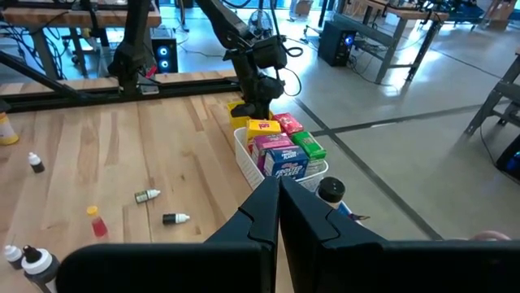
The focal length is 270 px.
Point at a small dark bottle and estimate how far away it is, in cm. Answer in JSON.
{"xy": [35, 161], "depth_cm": 54.0}
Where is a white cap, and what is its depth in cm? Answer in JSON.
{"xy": [13, 249], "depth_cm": 38.9}
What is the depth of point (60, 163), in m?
0.583
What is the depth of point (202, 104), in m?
0.845
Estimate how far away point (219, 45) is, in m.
3.681
